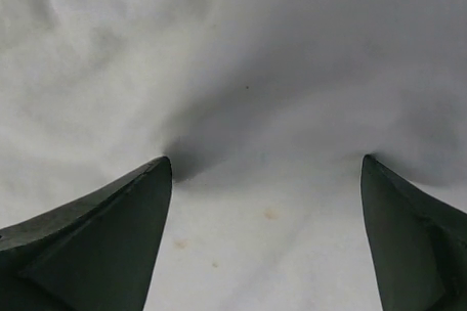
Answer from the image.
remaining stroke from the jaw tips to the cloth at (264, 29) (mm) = 20
